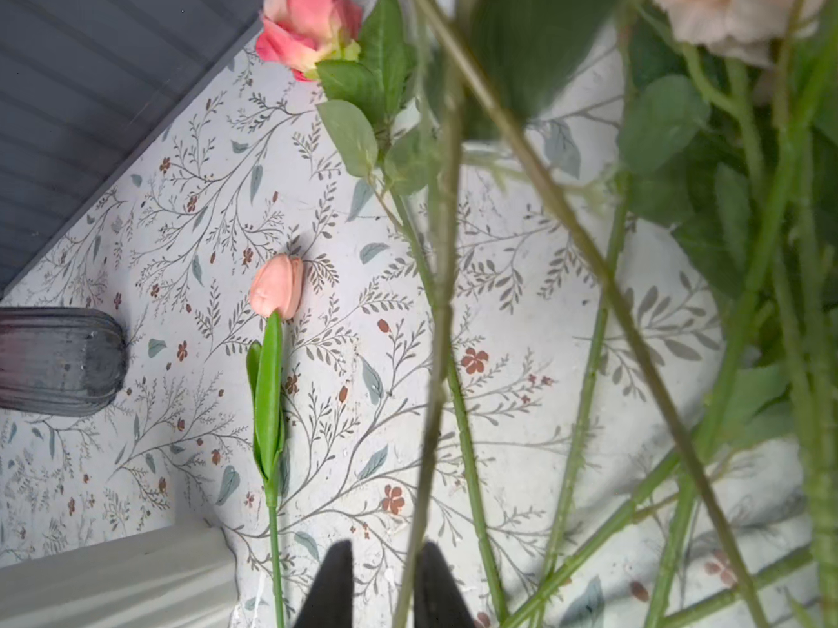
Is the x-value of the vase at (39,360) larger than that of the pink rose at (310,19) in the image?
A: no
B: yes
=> A
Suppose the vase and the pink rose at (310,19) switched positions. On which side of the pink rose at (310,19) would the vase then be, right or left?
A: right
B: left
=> A
